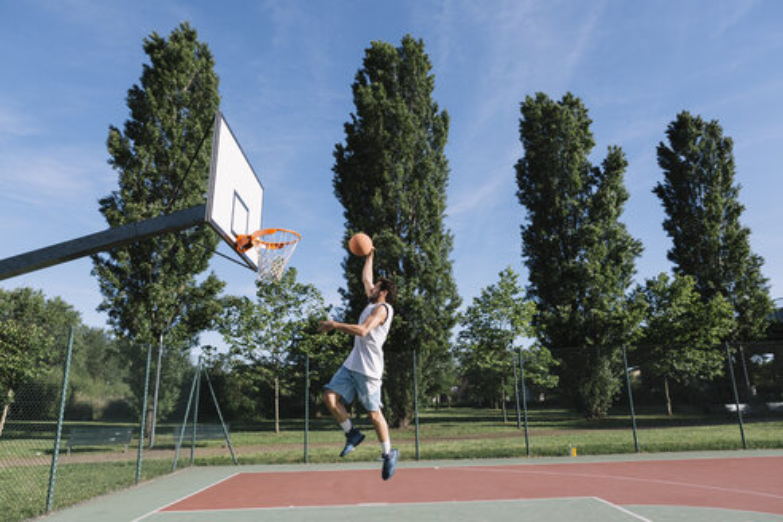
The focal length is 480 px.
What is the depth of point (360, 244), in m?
4.52
